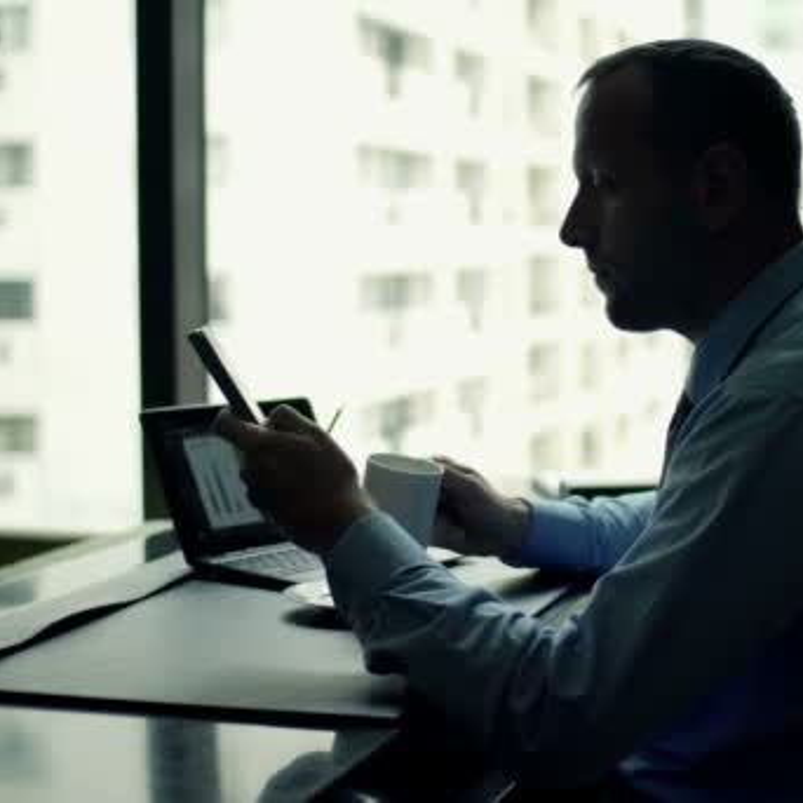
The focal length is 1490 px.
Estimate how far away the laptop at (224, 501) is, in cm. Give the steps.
Edge pixels: (160, 407), (273, 588)
Real size: about 21.8 cm
Apparent size = sqrt((273 - 160)^2 + (588 - 407)^2) = 213 px
Distance from the camera = focal length * real size / apparent size = 1490 * 21.8 / 213 = 152.5 cm
